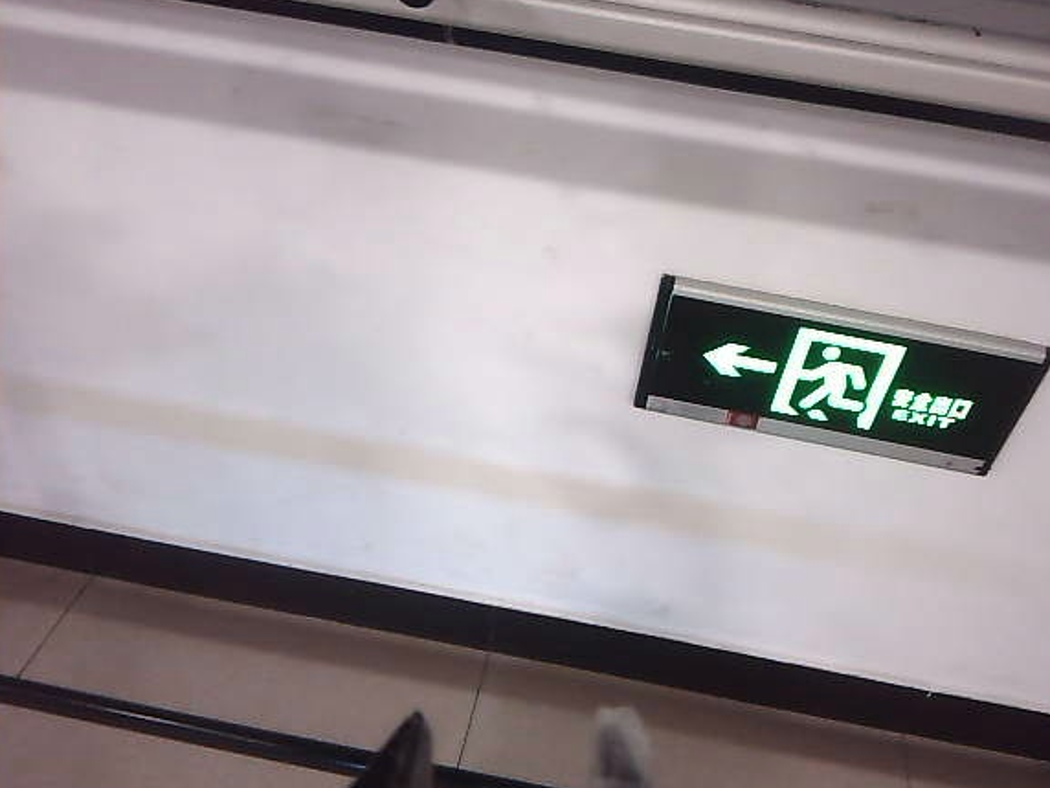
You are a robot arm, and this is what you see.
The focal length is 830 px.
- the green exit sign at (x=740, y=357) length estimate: 36.9 cm
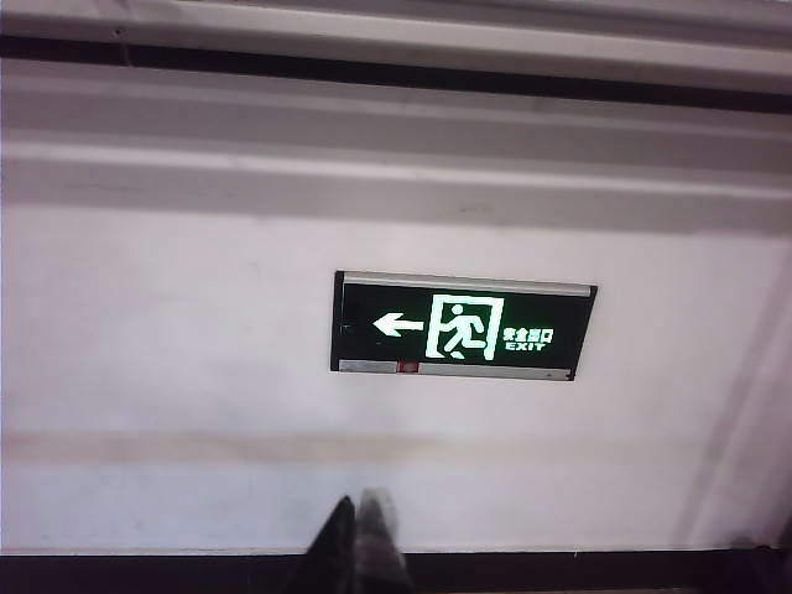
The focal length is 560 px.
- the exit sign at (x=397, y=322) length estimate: 37.0 cm
